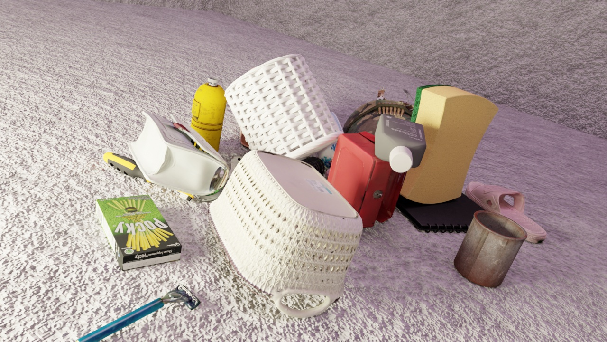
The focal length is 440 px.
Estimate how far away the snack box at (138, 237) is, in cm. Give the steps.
Opposite edges: (96, 200), (179, 258)
Real span ≈ 15.0 cm
Apparent span = √((179 − 96)² + (258 − 200)²) = 101 px
Distance from the camera = focal length × real span ÷ apparent span = 440 × 15.0 ÷ 101 = 65.3 cm
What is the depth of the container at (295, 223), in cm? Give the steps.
Opposite edges: (228, 178), (342, 293)
Real span ≈ 24.1 cm
Apparent span = √((342 − 228)² + (293 − 178)²) = 162 px
Distance from the camera = focal length × real span ÷ apparent span = 440 × 24.1 ÷ 162 = 65.5 cm
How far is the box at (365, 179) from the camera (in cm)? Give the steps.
Opposite edges: (337, 140), (393, 213)
Real span ≈ 17.9 cm
Apparent span = √((393 − 337)² + (213 − 140)²) = 92 px
Distance from the camera = focal length × real span ÷ apparent span = 440 × 17.9 ÷ 92 = 85.6 cm
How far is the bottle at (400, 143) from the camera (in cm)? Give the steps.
Opposite edges: (399, 118), (399, 173)
Real span ≈ 9.6 cm
Apparent span = 173 − 118 = 55 px
Distance from the camera = focal length × real span ÷ apparent span = 440 × 9.6 ÷ 55 = 76.8 cm
